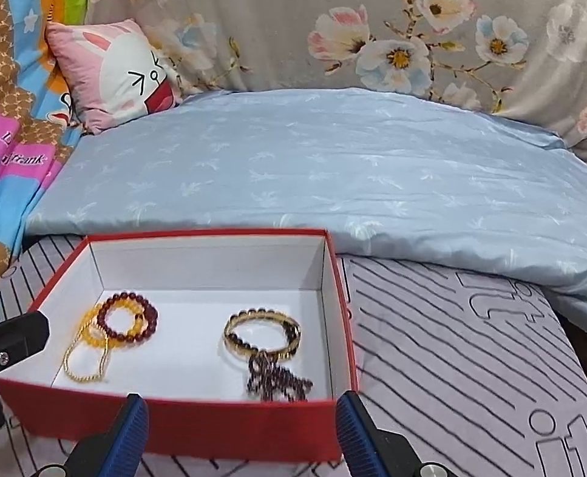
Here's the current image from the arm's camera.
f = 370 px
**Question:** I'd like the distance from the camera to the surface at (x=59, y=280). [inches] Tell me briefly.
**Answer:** Seen from the camera, the surface at (x=59, y=280) lies at a depth of 10.6 in.

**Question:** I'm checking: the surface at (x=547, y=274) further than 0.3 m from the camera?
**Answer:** yep

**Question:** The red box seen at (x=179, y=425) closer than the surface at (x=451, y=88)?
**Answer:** yep

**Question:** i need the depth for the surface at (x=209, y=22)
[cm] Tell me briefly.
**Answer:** Relative to the camera, the surface at (x=209, y=22) sits at a depth of 97.2 cm.

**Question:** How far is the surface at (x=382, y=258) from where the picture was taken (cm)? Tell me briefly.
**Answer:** The depth of the surface at (x=382, y=258) is 40.4 cm.

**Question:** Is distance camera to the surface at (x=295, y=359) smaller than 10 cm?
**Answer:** nope

